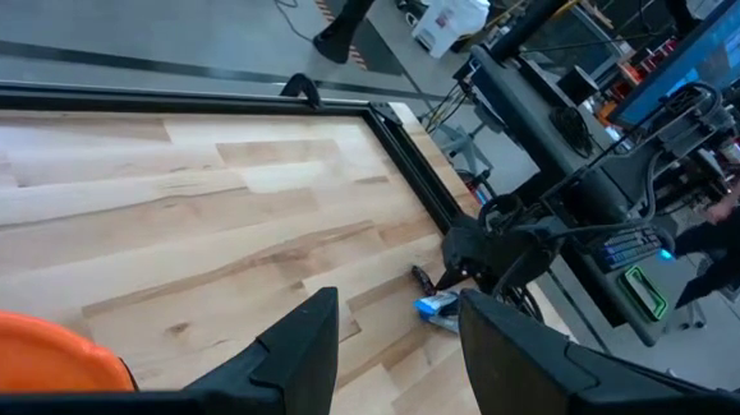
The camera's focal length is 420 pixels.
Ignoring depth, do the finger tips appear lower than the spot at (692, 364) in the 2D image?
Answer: No.
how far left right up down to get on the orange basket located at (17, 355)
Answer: Left: 19 cm; down: 8 cm.
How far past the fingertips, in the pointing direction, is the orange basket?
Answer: About 8 cm.
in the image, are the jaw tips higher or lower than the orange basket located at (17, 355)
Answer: Higher.
